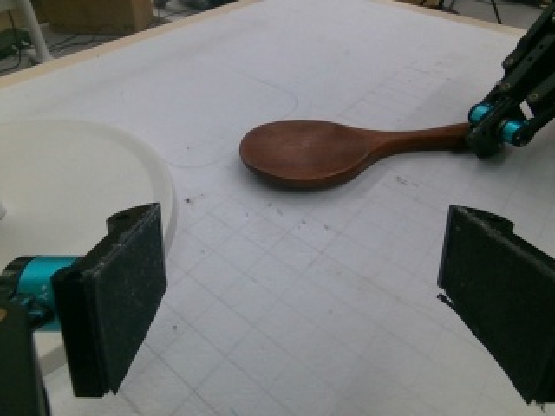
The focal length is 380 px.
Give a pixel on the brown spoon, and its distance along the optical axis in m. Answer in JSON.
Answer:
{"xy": [314, 151], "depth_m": 0.265}

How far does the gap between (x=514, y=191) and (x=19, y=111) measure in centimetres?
39.1

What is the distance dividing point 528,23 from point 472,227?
3247 millimetres

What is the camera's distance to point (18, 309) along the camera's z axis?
0.204 feet

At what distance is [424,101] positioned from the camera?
353 millimetres

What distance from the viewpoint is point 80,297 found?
0.064 m

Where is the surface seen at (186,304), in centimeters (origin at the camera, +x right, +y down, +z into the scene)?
(-4.6, 4.8, 18.7)

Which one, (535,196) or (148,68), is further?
(148,68)

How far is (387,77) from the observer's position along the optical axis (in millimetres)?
388

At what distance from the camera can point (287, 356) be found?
0.562ft

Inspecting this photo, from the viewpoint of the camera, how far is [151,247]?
9.1 centimetres

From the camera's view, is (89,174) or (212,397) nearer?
(212,397)

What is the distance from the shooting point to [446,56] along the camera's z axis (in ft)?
1.430

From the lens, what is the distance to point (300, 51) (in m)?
0.426

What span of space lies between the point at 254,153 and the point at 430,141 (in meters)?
0.137

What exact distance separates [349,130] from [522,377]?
23.1cm

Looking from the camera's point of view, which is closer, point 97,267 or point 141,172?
point 97,267

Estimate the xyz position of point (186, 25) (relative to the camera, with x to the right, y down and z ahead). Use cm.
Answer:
(-11.8, -23.7, 48.2)
